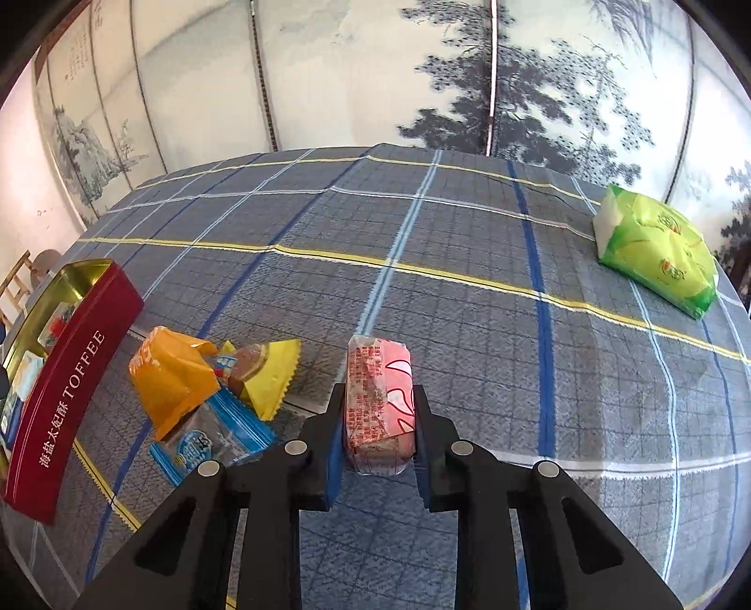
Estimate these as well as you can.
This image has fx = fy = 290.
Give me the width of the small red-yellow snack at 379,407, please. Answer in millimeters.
24
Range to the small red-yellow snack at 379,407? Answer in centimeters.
9.6
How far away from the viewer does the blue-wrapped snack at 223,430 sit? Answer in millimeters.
106
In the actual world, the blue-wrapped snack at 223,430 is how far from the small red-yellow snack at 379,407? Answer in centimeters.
7.1
